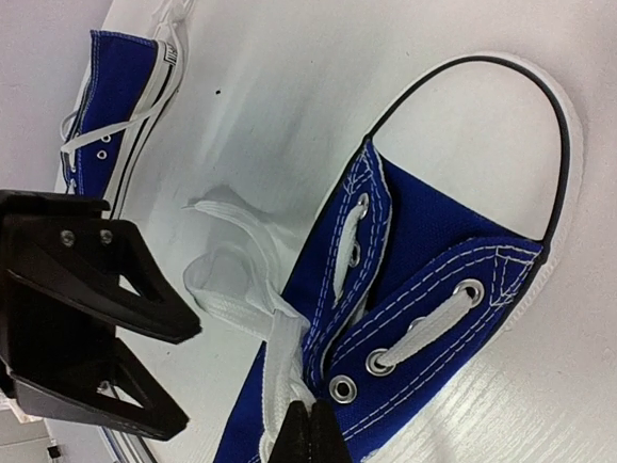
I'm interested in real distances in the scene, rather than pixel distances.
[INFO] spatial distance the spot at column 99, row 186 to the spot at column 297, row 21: 231 millimetres
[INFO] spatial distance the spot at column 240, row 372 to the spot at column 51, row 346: 121 millimetres
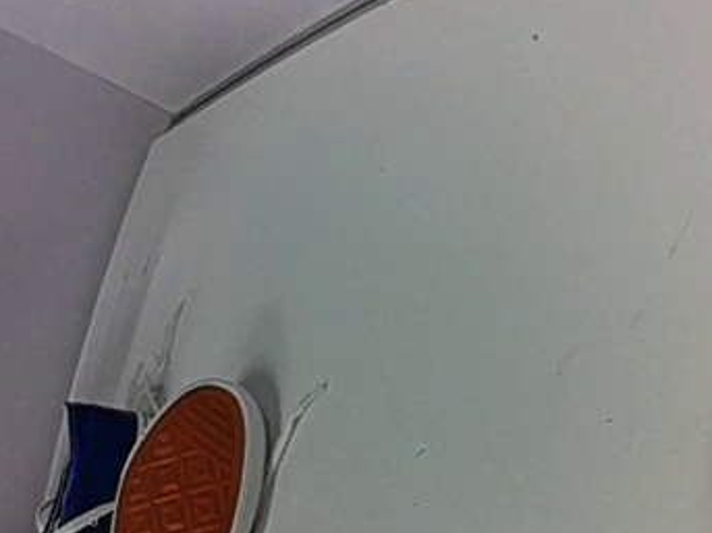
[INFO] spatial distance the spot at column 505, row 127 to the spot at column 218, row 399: 229 millimetres
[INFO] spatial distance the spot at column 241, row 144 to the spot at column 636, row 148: 425 millimetres
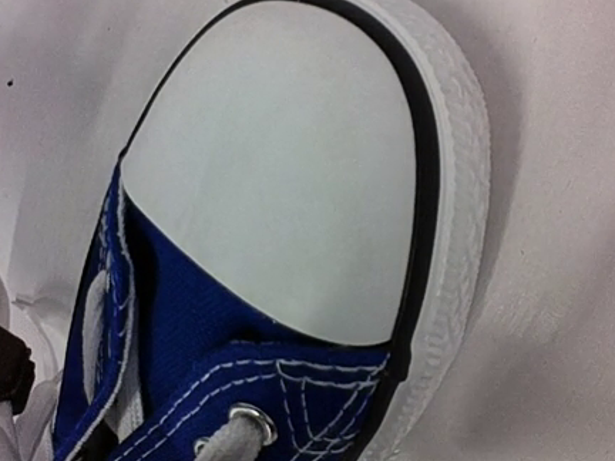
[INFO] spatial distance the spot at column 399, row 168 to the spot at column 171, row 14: 114 millimetres
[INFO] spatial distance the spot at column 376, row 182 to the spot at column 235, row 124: 24 millimetres
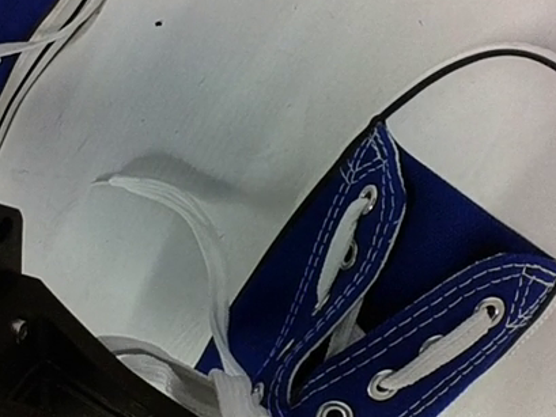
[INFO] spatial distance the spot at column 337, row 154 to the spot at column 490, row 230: 81 millimetres
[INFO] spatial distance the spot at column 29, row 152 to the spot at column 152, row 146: 119 millimetres
